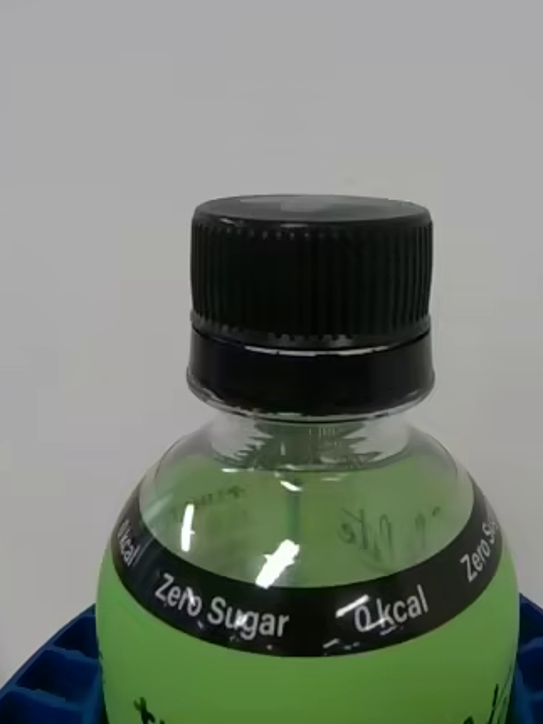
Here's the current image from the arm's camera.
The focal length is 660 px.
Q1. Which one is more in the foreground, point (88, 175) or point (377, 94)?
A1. point (377, 94)

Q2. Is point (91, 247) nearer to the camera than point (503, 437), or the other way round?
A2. point (503, 437)

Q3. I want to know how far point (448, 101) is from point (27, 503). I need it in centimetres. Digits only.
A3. 34.9

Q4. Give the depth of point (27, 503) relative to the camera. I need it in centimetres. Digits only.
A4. 42.0

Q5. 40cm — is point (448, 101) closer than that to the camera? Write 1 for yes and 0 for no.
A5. 1

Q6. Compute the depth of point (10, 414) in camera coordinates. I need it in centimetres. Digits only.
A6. 40.1

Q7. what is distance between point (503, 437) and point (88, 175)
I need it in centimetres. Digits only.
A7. 20.6

